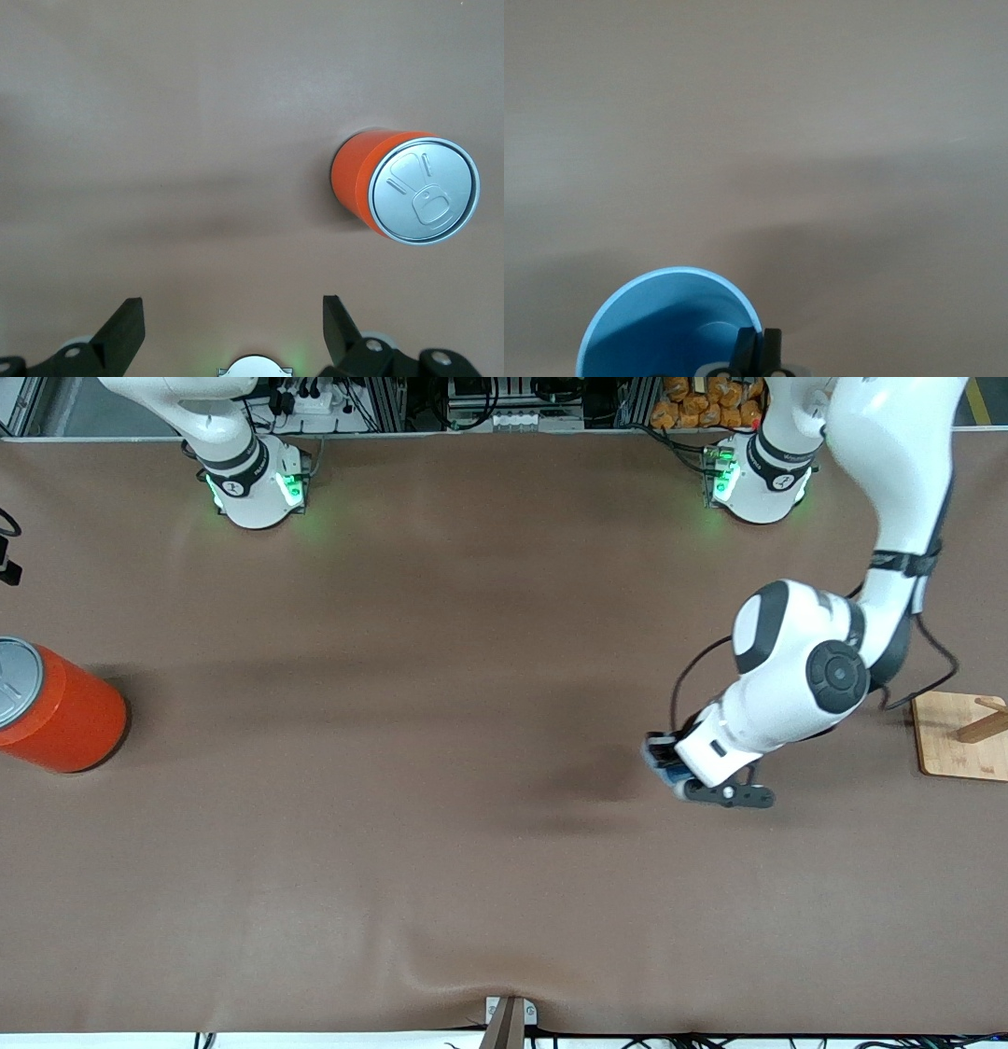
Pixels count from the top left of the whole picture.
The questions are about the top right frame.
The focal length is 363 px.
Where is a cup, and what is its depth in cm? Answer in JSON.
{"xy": [657, 322], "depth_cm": 18.0}
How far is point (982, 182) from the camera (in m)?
0.365
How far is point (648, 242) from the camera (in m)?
0.303
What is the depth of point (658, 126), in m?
0.291
